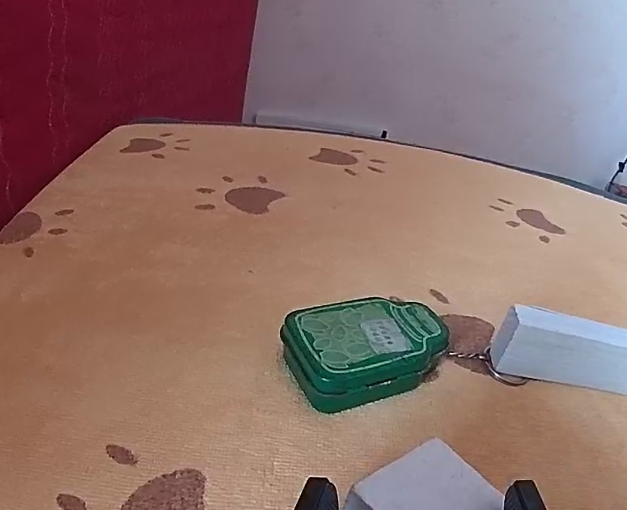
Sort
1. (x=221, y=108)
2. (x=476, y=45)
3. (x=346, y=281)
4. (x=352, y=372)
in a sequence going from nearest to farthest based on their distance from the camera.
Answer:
(x=352, y=372)
(x=346, y=281)
(x=221, y=108)
(x=476, y=45)

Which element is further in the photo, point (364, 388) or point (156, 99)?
point (156, 99)

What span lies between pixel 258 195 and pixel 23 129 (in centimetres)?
18.3

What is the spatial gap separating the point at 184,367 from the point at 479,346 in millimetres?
134

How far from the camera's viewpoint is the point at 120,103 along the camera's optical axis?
0.493 m

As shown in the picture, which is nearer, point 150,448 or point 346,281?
point 150,448

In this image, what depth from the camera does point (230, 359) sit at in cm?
19.7

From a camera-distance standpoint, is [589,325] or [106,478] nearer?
[106,478]

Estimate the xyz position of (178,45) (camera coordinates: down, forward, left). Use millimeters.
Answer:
(-312, 673, 208)

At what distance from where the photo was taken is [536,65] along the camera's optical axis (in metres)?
1.388

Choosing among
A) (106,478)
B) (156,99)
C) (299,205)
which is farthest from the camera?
(156,99)

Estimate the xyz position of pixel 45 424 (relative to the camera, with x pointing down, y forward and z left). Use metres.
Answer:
(0.054, 0.157, 0.101)

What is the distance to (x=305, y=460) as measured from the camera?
157 mm

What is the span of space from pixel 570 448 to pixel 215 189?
27.1 cm

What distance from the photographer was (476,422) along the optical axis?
7.06 inches

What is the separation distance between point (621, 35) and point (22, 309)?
1724mm

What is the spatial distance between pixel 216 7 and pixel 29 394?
2.845 ft

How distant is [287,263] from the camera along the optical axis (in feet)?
0.871

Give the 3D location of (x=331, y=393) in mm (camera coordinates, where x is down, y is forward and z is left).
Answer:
(49, 172, -6)

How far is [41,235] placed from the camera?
0.271 meters

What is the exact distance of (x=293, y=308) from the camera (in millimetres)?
232

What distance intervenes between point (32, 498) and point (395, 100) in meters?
1.504

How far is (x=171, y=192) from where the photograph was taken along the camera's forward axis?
13.08 inches
